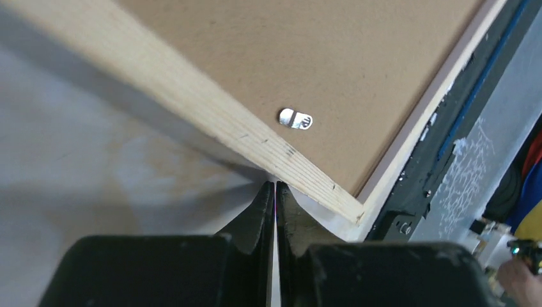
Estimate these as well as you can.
- What depth would a depth sensor at the camera report for pixel (147, 177)?
- approximately 4.2 in
- what's the real distance pixel (392, 123) to pixel (418, 55)
- approximately 2.0 in
- In three-dimensional space, how far apart are pixel (523, 235) and pixel (115, 192)?
- approximately 45.1 in
- Pixel (147, 177) from pixel (297, 223), distance?
- approximately 2.4 in
- what is distance of pixel (523, 235) to the camera
- approximately 33.5 in
- Say which is nearer to the lens: pixel (392, 123) or pixel (165, 98).
- pixel (165, 98)
- Given 4.1 in, is pixel (418, 55) nearer the camera than that?
- no
- Find the distance between pixel (297, 223) and the camera.
- approximately 3.5 in
